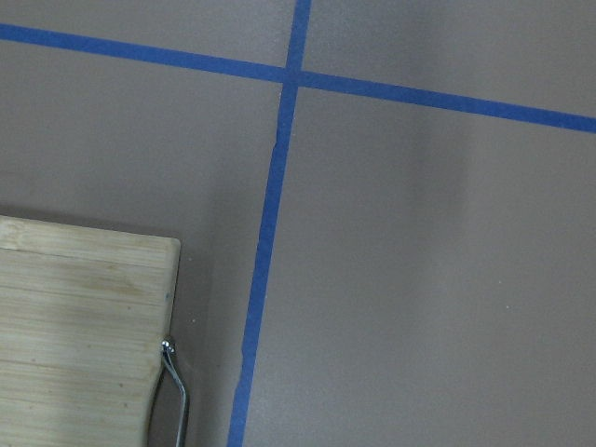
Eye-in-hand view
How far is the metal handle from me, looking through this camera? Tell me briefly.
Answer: Maybe 27.9 cm.
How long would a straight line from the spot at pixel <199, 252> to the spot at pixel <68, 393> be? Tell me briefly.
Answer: That's roughly 11.5 cm.
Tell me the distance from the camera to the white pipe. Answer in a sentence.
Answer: I can't tell, because I don't see any white pipe.
